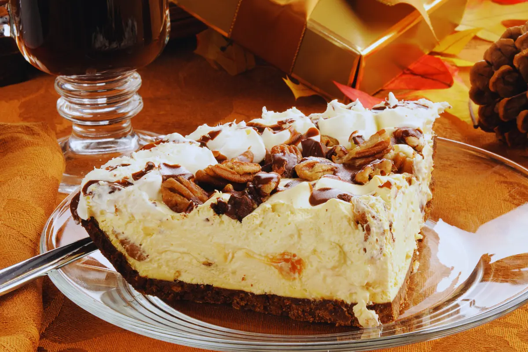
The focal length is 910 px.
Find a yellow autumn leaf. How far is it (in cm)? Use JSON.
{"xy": [450, 97], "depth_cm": 52.2}
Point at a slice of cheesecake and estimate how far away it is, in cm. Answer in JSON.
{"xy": [274, 210], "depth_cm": 33.1}
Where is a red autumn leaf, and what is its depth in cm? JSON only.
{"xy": [423, 75], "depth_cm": 53.4}
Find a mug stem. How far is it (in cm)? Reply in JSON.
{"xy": [98, 121], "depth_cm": 46.9}
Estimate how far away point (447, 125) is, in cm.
49.8
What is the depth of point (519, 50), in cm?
44.5
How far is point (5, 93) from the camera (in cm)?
53.0
